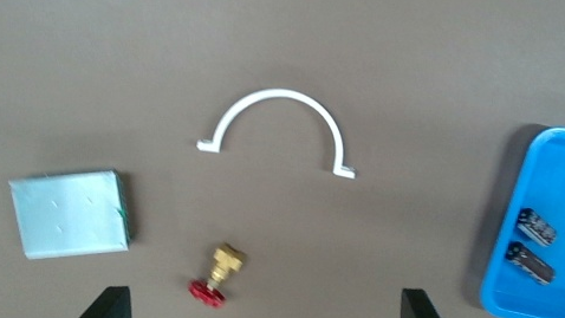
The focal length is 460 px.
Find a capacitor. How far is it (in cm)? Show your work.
Pixel: (536, 229)
Opposite edges: (519, 213), (551, 242)
Apparent span = √((551 − 519)² + (242 − 213)²) = 43 px
Physical span ≈ 5.4 cm
Distance from the camera = focal length × physical span / apparent span = 460 × 5.4 / 43 = 57.8 cm
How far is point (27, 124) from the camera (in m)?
0.578
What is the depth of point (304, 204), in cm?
60.4
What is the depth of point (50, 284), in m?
0.614
